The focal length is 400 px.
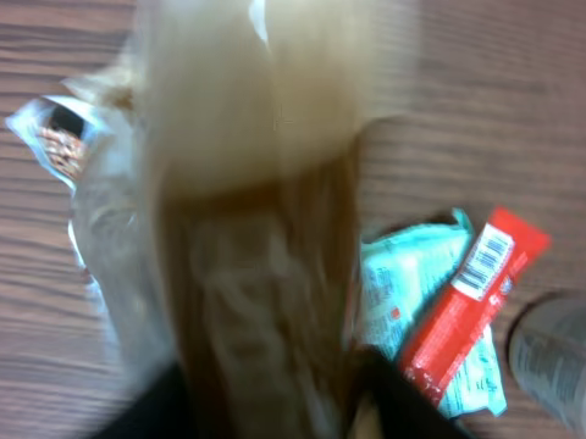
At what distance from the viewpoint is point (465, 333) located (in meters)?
0.197

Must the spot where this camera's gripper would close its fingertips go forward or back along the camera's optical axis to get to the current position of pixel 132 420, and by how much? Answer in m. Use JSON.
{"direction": "back", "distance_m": 0.036}

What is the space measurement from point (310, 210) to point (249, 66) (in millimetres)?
77

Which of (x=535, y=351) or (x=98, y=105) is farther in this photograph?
(x=535, y=351)

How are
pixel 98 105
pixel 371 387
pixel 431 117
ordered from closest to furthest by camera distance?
pixel 371 387 < pixel 98 105 < pixel 431 117

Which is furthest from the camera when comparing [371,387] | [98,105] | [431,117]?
[431,117]

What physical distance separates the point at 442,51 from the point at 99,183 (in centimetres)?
18.9

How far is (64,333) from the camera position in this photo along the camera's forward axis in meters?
0.205

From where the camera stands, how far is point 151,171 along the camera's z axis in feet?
0.638

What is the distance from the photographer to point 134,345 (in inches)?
8.14

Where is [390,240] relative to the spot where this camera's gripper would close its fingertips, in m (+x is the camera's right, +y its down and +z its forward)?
(0.049, -0.024, 0.102)

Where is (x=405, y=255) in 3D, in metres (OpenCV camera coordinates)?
(0.055, 0.017, 0.193)

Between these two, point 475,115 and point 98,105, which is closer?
point 98,105

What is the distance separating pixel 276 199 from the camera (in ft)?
0.650

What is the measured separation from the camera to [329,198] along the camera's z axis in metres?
0.205

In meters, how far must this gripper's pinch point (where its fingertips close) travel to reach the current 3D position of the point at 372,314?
0.111

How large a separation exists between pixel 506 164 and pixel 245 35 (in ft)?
0.515

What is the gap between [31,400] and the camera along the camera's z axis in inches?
8.18

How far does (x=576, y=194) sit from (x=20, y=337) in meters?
0.317

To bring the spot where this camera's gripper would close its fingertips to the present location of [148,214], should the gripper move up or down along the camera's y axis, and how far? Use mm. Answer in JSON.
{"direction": "up", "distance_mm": 37}

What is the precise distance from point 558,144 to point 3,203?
0.978ft

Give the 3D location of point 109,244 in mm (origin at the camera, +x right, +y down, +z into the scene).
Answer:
(-92, 12, 197)

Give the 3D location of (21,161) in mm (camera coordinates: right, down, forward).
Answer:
(-133, -29, 192)

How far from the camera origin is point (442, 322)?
19.6 cm

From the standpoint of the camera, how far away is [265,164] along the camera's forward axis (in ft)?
0.645

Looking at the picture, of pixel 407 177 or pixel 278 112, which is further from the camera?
pixel 407 177

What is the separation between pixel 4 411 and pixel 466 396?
0.248 meters
